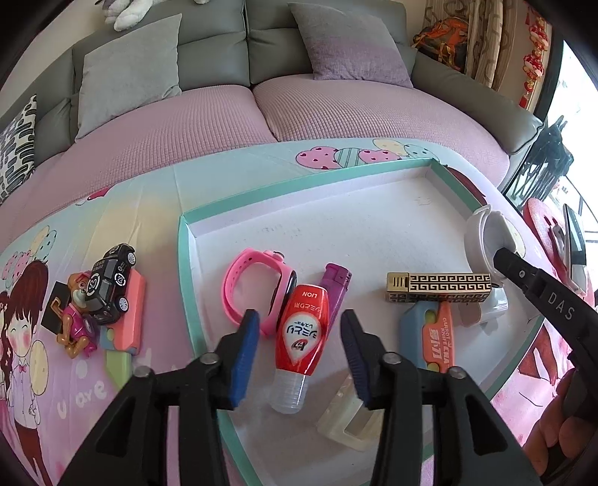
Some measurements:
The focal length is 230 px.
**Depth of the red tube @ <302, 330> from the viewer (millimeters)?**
The red tube @ <302, 330> sits about 119 mm away.

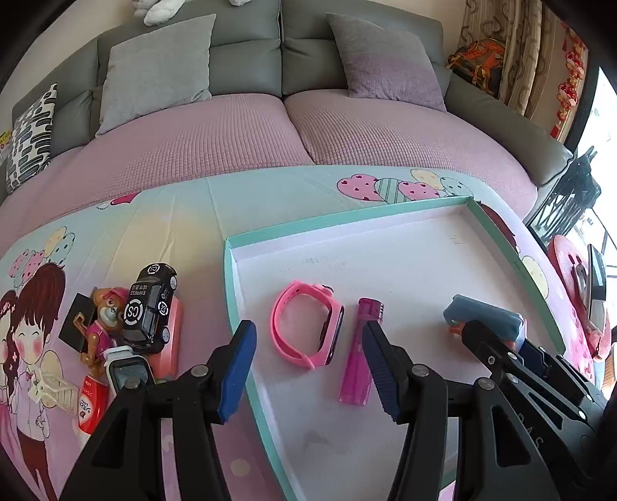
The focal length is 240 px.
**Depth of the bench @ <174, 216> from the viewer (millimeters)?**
The bench @ <174, 216> sits about 232 mm away.

